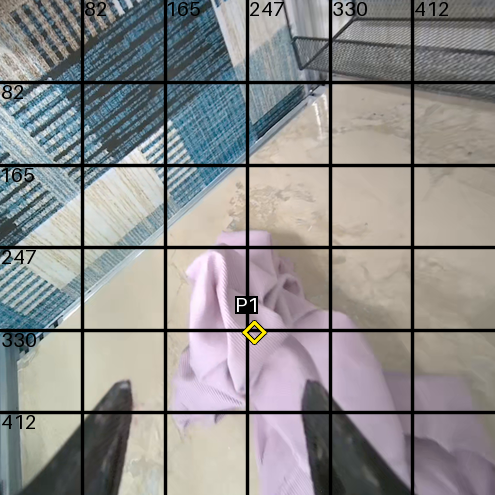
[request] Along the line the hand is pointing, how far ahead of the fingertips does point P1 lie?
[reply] 0.098 metres
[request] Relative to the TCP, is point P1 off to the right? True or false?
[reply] True
